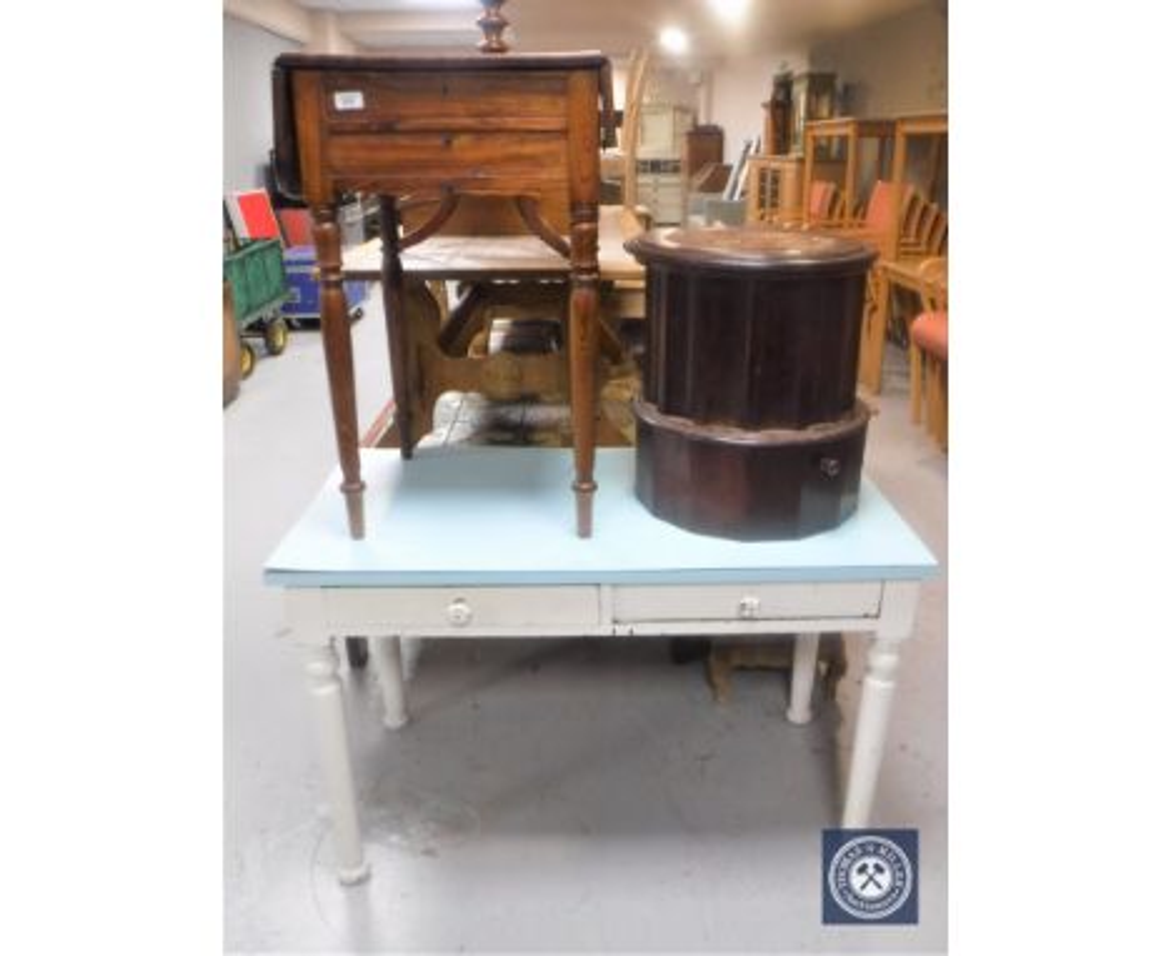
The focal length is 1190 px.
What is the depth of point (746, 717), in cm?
258.7
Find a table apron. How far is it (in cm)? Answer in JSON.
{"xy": [591, 611], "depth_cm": 187.5}
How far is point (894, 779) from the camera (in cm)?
236.6
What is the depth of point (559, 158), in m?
1.764
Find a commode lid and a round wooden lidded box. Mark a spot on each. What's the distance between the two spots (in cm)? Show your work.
Commode lid: pixel (751, 249), depth ≈ 183.4 cm
Round wooden lidded box: pixel (751, 381), depth ≈ 184.3 cm
Offset in the image plane ≈ 20.4 cm
Depth offset = 184.3 - 183.4 = 0.9 cm
Distance = √(offset in the image plane² + depth offset²) = √(20.4² + 0.9²) = 20.4 cm
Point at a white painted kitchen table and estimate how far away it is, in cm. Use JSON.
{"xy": [576, 586], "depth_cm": 185.9}
